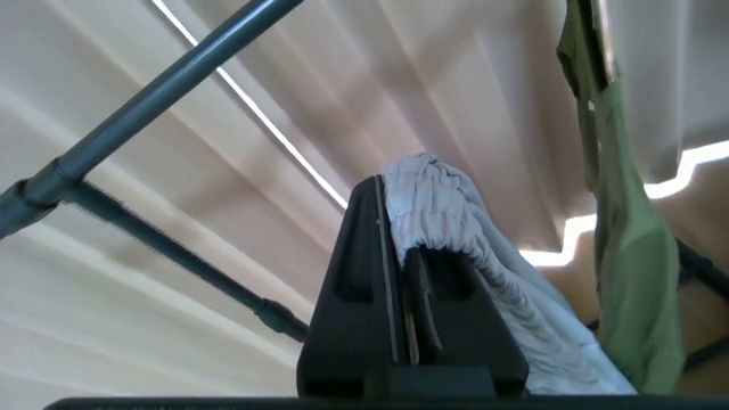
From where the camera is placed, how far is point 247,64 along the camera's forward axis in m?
0.509

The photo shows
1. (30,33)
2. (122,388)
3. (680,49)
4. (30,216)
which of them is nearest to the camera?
(30,216)

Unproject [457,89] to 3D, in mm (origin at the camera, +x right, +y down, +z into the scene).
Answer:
(160, -197, 626)

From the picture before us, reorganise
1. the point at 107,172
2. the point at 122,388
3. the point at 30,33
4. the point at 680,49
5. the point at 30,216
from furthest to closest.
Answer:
1. the point at 122,388
2. the point at 680,49
3. the point at 107,172
4. the point at 30,33
5. the point at 30,216

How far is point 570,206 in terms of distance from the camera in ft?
3.110

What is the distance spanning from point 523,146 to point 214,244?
25.17 inches

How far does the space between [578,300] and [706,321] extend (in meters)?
0.266

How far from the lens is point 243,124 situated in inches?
21.91

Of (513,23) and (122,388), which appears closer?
(513,23)

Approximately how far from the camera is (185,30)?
0.465 m

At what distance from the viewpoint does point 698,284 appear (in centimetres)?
92.2

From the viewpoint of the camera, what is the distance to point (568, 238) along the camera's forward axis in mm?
1048

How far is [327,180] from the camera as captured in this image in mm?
665

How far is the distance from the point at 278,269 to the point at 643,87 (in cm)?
82.2

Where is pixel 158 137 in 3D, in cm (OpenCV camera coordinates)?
(-29.6, -10.0, 53.6)

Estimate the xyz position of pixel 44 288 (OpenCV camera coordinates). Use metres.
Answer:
(-0.561, 0.147, 0.647)

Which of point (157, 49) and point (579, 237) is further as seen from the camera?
point (579, 237)

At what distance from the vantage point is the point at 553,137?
769 mm

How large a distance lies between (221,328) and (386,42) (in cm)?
69.8

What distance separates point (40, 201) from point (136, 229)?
0.075 meters

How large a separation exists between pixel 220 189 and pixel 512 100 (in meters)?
0.542

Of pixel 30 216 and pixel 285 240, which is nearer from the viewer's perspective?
pixel 30 216

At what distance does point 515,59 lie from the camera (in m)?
0.623
